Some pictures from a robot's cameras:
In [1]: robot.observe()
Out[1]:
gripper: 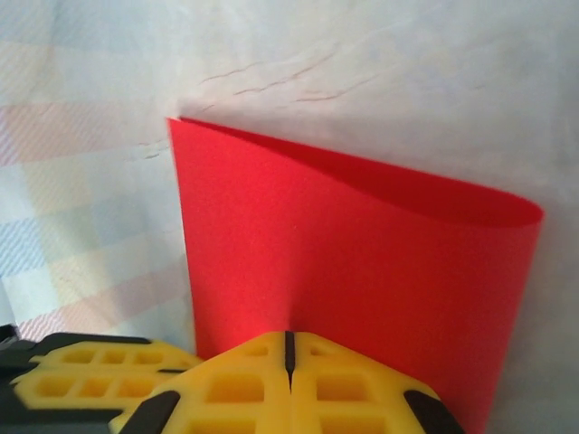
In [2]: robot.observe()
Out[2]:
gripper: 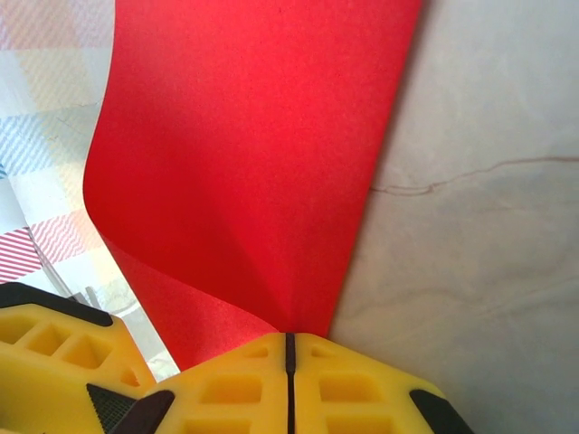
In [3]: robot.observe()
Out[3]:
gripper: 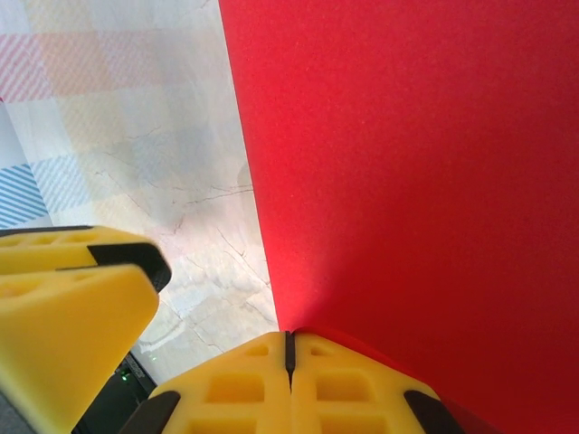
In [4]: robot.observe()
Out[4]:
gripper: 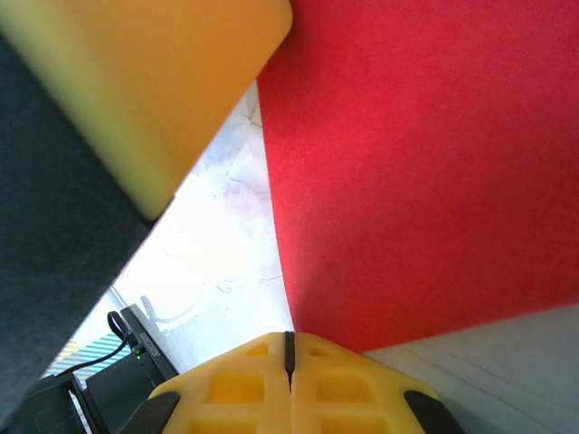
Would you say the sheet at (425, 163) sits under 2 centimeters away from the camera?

no

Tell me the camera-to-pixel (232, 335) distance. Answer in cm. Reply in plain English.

It's roughly 14.5 centimeters from the lens.

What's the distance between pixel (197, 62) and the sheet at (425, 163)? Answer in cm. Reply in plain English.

Somewhere around 3.1 centimeters.

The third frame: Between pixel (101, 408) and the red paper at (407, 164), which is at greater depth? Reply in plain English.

Pixel (101, 408), by depth.

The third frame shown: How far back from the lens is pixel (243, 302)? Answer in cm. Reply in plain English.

Somewhere near 14.4 centimeters.

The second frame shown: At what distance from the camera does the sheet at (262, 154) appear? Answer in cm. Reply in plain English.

7.6 centimeters.

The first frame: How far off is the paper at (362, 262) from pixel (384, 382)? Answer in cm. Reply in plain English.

The distance is about 2.2 centimeters.

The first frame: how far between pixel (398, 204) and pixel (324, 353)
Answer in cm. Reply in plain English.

Roughly 3.7 centimeters in a straight line.

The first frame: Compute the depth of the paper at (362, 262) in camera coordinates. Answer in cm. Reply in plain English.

I'd say 7.1 centimeters.

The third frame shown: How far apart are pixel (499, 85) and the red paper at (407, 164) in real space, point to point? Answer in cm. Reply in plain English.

It comes to 1.9 centimeters.

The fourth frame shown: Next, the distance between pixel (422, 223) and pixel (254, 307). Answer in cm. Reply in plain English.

approx 7.5 centimeters

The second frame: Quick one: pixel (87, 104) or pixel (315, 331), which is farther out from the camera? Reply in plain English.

Pixel (87, 104) is farther.

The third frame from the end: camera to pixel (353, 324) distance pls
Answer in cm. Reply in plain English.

Maybe 8.1 centimeters.

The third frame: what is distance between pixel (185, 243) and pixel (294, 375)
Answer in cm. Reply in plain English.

Around 11.2 centimeters.

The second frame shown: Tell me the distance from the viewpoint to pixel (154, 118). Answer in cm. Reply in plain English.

It's about 10.3 centimeters away.

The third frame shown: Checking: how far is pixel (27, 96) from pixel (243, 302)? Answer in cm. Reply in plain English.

My estimate is 32.3 centimeters.

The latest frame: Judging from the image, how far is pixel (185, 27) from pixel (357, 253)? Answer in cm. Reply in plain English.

Best guess: 4.5 centimeters.

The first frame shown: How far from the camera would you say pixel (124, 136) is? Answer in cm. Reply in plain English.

I'd say 13.0 centimeters.

